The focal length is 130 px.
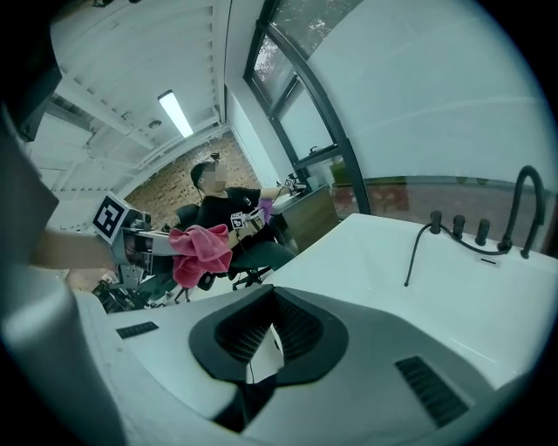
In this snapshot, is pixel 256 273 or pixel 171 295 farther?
pixel 171 295

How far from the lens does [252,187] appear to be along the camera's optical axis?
3.03m

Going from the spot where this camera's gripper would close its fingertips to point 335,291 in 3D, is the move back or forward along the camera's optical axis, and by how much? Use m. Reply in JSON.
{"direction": "forward", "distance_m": 0.537}

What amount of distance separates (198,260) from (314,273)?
1.919 ft

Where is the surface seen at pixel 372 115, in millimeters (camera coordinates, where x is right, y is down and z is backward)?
(677, -763, -655)

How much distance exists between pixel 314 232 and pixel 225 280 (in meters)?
1.63

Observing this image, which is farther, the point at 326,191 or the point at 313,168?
the point at 313,168

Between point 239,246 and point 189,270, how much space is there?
2.475 ft

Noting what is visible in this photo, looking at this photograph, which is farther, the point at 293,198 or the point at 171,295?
the point at 171,295

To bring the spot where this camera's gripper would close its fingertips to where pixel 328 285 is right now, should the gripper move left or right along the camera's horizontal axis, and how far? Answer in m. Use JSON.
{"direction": "right", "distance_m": 0.281}

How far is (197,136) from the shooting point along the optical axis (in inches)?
94.48

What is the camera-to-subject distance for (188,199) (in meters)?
2.66

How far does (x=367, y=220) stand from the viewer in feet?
2.12

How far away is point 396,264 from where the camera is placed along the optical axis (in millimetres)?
516

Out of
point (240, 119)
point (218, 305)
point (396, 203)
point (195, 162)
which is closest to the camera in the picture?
point (218, 305)

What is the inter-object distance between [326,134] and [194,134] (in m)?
2.88

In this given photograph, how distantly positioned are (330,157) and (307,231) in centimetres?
80.0

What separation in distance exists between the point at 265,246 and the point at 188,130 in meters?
2.54

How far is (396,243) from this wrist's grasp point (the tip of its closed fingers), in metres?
0.69

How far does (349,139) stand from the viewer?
960 millimetres

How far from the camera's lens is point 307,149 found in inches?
58.78

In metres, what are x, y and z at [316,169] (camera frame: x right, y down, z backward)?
(0.516, -0.712, -1.645)

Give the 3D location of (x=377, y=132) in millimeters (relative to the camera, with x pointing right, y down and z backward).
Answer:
(732, -656, -709)

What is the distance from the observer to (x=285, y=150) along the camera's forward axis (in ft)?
5.83

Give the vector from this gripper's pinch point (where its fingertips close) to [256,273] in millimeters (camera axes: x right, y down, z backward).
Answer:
(-222, 520, -1302)

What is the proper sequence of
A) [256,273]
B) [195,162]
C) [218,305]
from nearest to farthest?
[218,305] → [256,273] → [195,162]

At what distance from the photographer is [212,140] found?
8.478 ft
